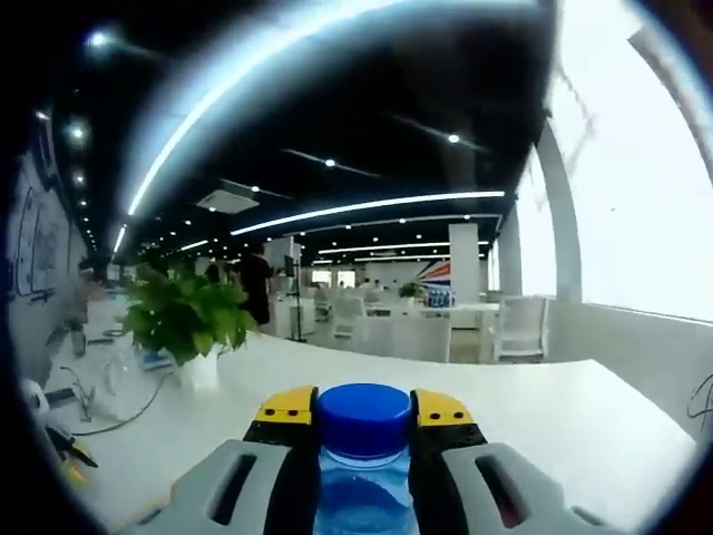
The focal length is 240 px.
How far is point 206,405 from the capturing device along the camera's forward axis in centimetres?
40.0

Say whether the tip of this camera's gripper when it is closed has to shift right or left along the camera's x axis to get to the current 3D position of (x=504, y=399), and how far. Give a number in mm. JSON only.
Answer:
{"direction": "right", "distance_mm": 337}

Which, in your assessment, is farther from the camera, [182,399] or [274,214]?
[274,214]

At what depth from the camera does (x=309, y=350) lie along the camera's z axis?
100.2 cm

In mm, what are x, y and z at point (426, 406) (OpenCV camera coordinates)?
(24, 54, 82)

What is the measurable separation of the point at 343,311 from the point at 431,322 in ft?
6.530

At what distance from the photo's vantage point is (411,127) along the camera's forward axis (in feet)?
7.654

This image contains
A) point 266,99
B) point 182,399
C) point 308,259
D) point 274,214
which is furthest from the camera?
point 308,259

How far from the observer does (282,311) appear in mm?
3799

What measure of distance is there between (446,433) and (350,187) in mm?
3832

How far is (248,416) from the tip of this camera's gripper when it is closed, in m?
0.463

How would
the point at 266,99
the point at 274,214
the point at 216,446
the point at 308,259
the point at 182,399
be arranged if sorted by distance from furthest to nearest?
1. the point at 308,259
2. the point at 274,214
3. the point at 266,99
4. the point at 182,399
5. the point at 216,446

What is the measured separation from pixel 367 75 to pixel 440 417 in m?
2.433

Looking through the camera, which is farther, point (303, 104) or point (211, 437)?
point (303, 104)

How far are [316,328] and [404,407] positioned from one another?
4.423m

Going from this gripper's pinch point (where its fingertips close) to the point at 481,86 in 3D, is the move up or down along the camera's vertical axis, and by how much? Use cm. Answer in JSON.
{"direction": "up", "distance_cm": 192.9}

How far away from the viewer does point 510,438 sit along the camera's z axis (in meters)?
0.297

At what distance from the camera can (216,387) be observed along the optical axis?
1.661ft

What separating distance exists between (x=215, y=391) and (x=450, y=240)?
15.511ft

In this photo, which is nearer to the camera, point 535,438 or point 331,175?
point 535,438

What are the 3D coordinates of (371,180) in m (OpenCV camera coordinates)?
(0.090, -1.426, 3.408)

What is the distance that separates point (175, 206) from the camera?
329.8cm

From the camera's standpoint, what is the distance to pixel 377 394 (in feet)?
0.292

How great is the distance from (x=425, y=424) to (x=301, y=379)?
0.682 meters

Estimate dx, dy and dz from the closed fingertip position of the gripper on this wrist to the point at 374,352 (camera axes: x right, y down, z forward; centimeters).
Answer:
(3.1, 31.0, 91.5)

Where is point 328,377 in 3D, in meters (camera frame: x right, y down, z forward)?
(-0.119, 0.330, 0.692)

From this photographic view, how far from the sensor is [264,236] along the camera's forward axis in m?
4.846
